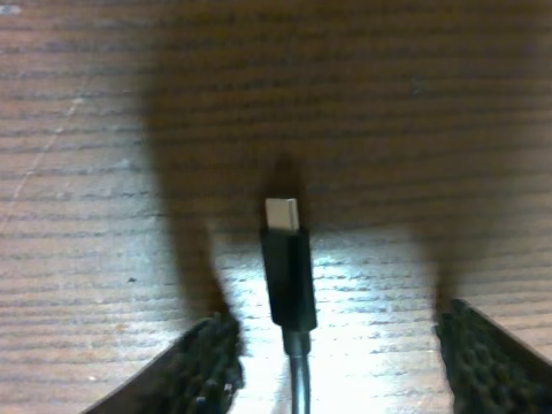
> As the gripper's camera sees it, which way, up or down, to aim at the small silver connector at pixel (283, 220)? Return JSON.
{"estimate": "up"}
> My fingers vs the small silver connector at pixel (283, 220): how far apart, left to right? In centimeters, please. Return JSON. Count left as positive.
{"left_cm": 0.8}
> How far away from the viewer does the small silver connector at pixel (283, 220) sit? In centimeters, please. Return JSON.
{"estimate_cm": 8.1}
